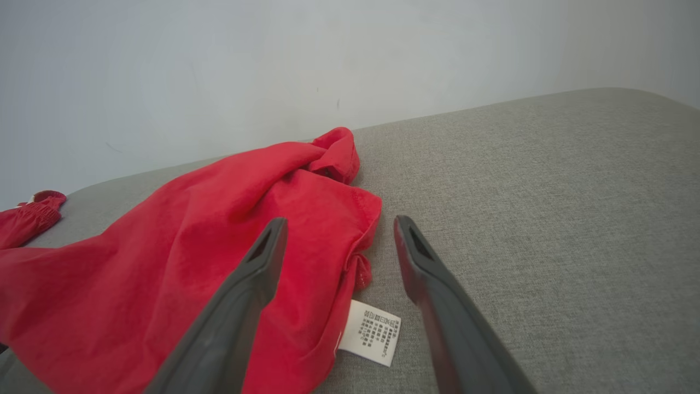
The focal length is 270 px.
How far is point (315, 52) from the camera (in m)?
0.47
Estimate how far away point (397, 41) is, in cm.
45.5
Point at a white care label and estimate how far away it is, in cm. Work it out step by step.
Pixel: (370, 332)
Endpoints: (362, 357), (379, 309)
Size in the image = sqrt((379 - 362)^2 + (357 - 309)^2) = 51 px
True size ≈ 2.6 cm
Distance = focal length * true size / size in the image = 270 * 2.6 / 51 = 13.8 cm
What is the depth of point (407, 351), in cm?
13.7
